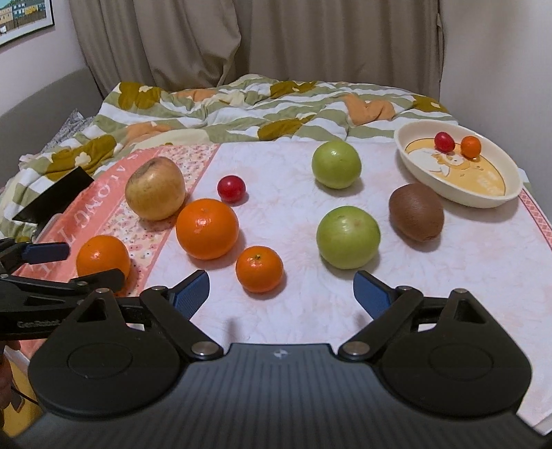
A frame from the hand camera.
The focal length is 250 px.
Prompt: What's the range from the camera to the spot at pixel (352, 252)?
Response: 18.8 cm

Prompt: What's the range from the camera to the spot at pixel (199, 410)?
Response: 3.6 cm

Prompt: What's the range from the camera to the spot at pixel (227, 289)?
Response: 20.7 cm

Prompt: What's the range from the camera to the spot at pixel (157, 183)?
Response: 24.2 cm

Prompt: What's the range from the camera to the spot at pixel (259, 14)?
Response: 106.9 cm

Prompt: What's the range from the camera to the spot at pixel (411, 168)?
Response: 27.3 cm

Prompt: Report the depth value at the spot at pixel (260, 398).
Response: 4.1 cm

